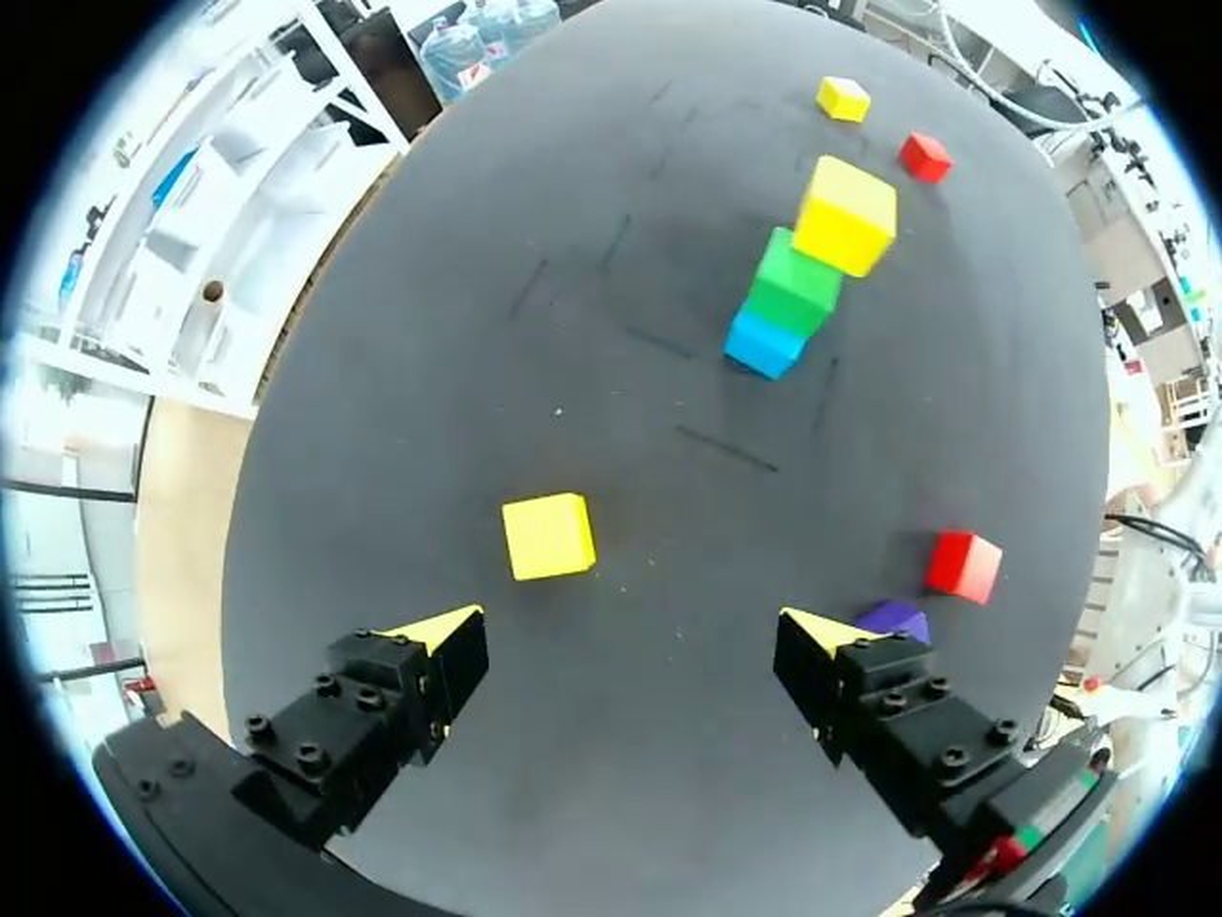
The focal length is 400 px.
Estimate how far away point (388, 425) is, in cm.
19.3
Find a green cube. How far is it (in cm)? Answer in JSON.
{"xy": [795, 287], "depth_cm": 12.8}
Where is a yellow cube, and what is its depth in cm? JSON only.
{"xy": [548, 535], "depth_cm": 15.4}
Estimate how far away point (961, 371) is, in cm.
17.7
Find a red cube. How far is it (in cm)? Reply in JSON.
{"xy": [965, 564], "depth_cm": 14.0}
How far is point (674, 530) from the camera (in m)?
0.180
